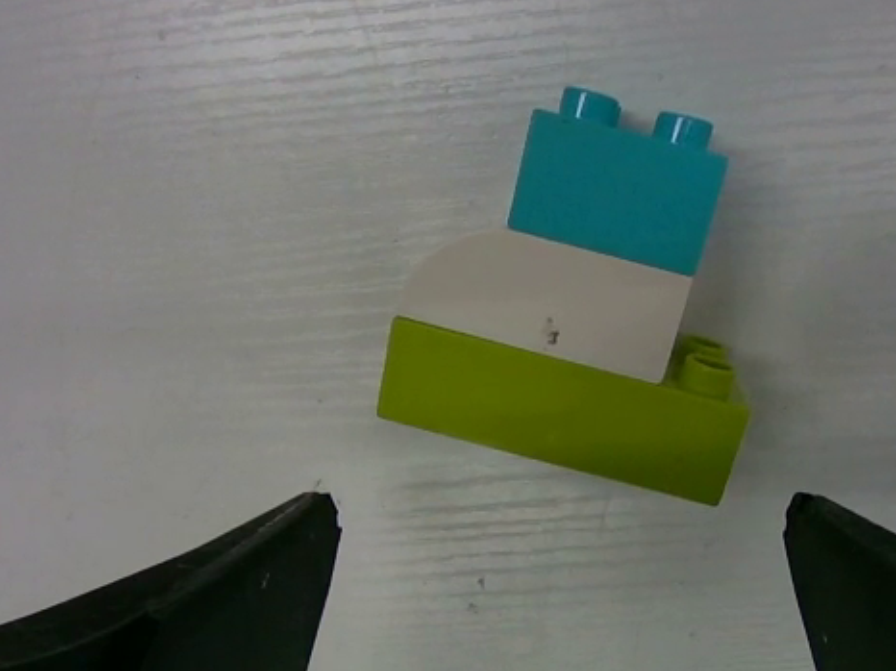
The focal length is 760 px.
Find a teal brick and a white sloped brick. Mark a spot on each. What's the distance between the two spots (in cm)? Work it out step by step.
Teal brick: at (622, 189), depth ≈ 11.8 cm
White sloped brick: at (545, 306), depth ≈ 12.5 cm
Difference across the image ≈ 2.1 cm
Depth difference = 12.5 − 11.8 = 0.7 cm
Total distance = √(difference across the image² + depth difference²) = √(2.1² + 0.7²) = 2.2 cm
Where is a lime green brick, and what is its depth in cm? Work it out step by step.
Pixel: (564, 414)
Opposite edges: (388, 339), (745, 432)
Apparent size = √((745 − 388)² + (432 − 339)²) = 369 px
Actual size ≈ 6.3 cm
Distance = focal length × actual size / apparent size = 760 × 6.3 / 369 = 13.0 cm
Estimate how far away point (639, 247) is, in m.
0.12
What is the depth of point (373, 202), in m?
0.15
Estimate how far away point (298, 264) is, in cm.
15.9
